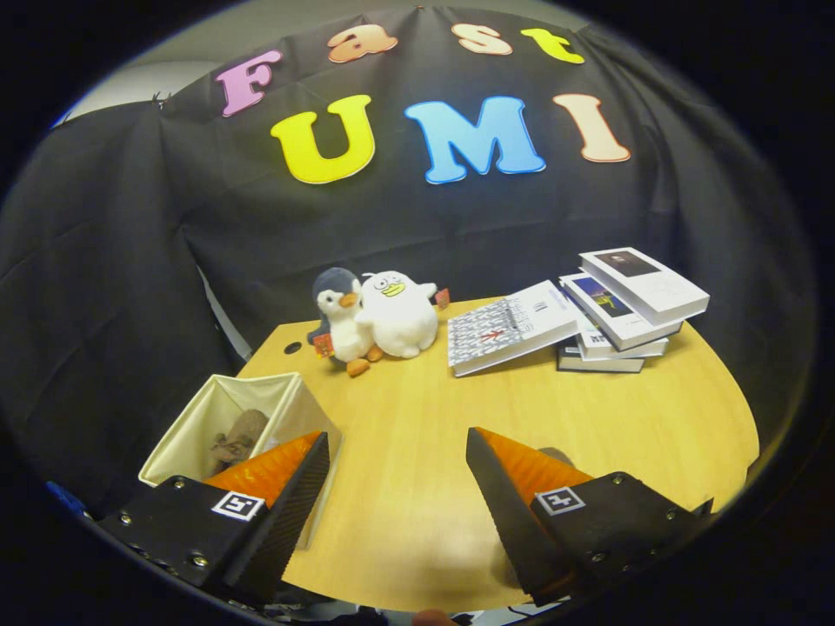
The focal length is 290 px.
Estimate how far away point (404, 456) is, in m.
0.387
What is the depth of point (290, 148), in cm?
65.9
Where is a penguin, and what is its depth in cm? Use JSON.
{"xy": [337, 288], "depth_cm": 53.3}
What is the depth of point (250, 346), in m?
1.102
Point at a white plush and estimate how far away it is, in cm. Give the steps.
Location: (398, 311)
Edge pixels: (362, 308), (437, 320)
Apparent span = sqrt((437 - 362)^2 + (320 - 308)^2) = 76 px
Real span: about 15.5 cm
Distance = focal length * real span / apparent span = 290 * 15.5 / 76 = 59.1 cm
